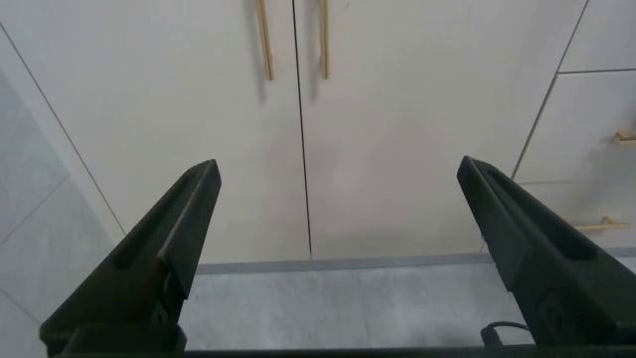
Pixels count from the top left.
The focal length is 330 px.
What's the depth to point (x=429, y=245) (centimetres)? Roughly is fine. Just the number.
74
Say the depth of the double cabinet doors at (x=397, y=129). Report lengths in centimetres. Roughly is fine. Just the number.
55
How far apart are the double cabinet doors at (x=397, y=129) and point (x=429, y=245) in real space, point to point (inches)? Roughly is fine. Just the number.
13
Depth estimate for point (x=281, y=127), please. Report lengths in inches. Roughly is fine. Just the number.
21
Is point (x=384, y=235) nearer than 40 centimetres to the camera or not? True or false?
false
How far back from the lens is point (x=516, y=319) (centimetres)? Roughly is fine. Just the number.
74
